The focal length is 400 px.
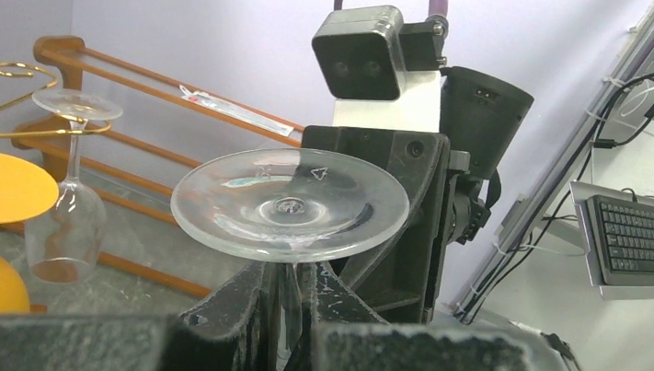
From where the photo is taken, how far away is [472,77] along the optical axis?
24.1 centimetres

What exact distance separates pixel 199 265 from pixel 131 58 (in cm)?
45.8

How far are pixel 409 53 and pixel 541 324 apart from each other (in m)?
1.060

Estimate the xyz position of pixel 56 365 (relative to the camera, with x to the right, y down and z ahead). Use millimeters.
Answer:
(-22, 15, 30)

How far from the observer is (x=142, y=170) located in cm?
72.0

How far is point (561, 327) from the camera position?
3.356ft

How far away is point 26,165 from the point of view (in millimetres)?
260

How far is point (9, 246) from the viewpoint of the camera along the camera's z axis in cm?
60.4

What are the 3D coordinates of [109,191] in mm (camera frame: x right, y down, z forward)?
(-450, 11, 799)

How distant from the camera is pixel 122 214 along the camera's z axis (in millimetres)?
767

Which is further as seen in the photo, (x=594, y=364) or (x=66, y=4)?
(x=594, y=364)

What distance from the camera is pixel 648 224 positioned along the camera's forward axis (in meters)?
0.715

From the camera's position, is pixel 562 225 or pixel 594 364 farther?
pixel 594 364

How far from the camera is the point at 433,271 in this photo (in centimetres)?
19.0

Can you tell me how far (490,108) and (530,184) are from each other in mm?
622

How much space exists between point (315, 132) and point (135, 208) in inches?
27.40

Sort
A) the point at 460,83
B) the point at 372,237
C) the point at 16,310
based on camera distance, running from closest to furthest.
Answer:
the point at 372,237 < the point at 460,83 < the point at 16,310

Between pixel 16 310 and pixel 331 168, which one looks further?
pixel 16 310

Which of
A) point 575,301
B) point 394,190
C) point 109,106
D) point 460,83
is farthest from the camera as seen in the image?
point 575,301

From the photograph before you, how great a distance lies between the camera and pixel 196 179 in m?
0.123

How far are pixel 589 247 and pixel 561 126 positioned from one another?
0.755ft

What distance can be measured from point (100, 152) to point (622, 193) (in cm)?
94.8

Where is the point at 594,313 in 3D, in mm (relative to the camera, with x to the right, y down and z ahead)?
(673, 323, 1004)
